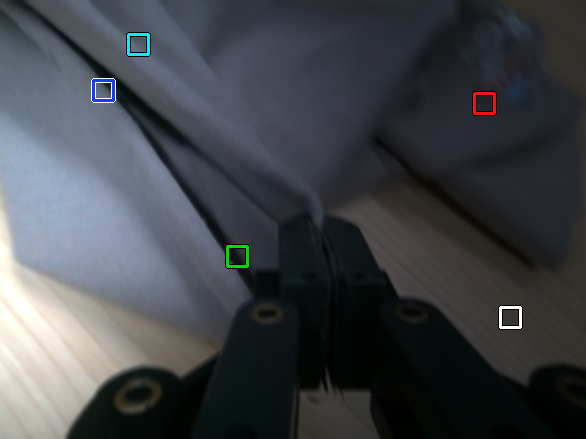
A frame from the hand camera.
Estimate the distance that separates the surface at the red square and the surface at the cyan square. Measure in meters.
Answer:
0.144 m
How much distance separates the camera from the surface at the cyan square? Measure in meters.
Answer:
0.135 m
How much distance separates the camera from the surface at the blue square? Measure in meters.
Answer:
0.135 m
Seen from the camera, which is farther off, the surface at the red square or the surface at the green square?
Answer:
the surface at the red square
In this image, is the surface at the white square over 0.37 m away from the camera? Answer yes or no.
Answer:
no
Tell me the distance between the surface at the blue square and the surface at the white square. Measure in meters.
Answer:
0.169 m
